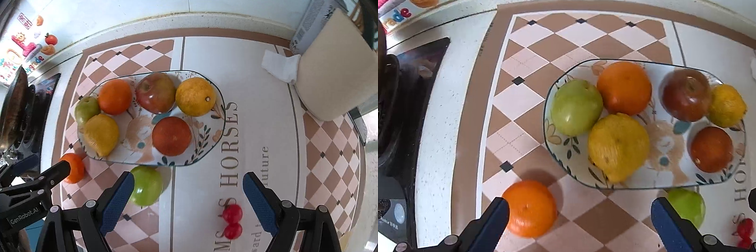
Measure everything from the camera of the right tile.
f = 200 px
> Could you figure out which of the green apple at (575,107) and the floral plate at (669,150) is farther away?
The floral plate.
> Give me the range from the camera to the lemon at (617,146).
Approx. 16.9 cm.
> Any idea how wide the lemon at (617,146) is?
Approx. 5.8 cm.
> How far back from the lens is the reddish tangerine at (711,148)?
Approx. 17.9 cm.
